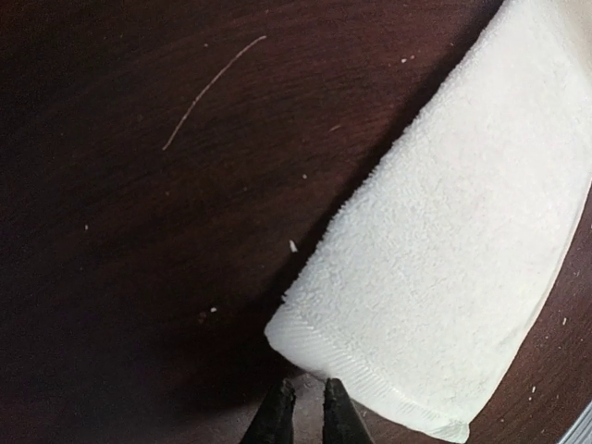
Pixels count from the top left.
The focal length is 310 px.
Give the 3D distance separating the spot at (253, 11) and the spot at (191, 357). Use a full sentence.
The estimated distance from the spot at (191, 357) to the spot at (253, 11) is 12.8 cm.
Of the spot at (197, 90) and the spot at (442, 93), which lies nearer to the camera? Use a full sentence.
Between the spot at (197, 90) and the spot at (442, 93), the one closer to the camera is the spot at (197, 90).
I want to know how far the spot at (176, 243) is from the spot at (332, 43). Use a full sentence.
The straight-line distance between the spot at (176, 243) and the spot at (332, 43) is 9.2 cm.
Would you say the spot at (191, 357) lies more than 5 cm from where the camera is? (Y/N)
Y
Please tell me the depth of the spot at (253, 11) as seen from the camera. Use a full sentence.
The range from the camera to the spot at (253, 11) is 9.6 cm.
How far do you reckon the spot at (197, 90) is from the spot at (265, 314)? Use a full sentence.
The distance of the spot at (197, 90) from the spot at (265, 314) is about 8.0 cm.
